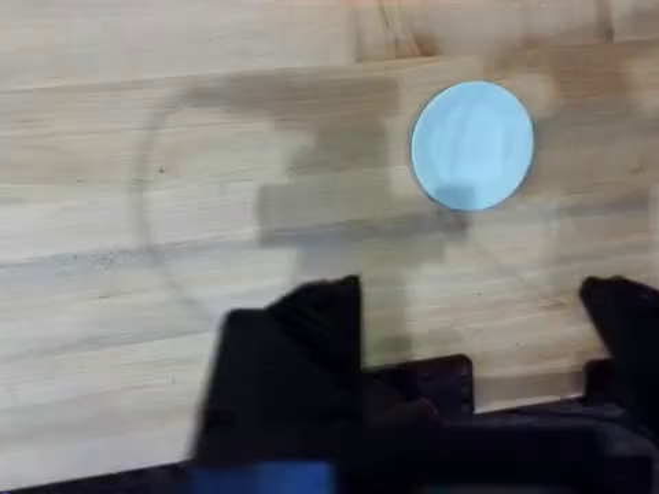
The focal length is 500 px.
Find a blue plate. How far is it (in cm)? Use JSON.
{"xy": [472, 144], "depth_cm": 45.8}
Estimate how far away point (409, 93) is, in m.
0.445
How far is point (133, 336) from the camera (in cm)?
46.4
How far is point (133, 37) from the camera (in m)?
0.406
